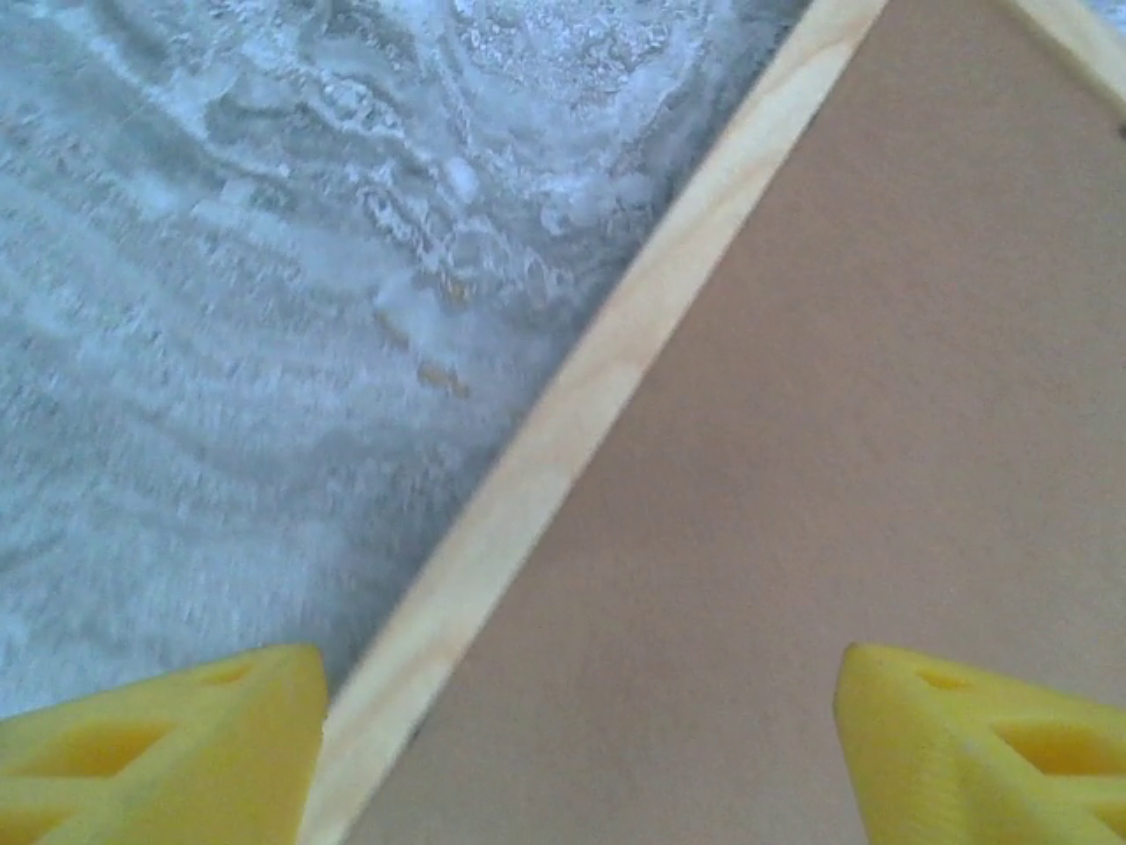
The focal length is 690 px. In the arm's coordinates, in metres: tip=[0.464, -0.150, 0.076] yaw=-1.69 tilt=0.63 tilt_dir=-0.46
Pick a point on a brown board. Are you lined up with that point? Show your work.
Brown board: at (870, 448)
Where the gripper would land, going straight down: (520, 624)
Error right in the picture ≈ 0.087 m
Error up in the picture ≈ 0.040 m
Picture right, in the arm's axes = (cos(yaw), sin(yaw)) = (cos(-1.69), sin(-1.69)) = (-0.119, -0.993)
Picture up, in the arm's axes = (-sin(yaw), cos(yaw)) = (0.993, -0.119)
Move = error right · picture right + error up · picture up = 0.087 · (-0.119, -0.993) + 0.040 · (0.993, -0.119) = (0.029, -0.091) m
Target = tip + move = (0.464, -0.150) + (0.029, -0.091) = (0.493, -0.241) m
Distance to move = √(0.029² + (-0.091)²) = 0.096 m
Lined up (within 0.02 m)? 0.096 ≥ 0.02, so no
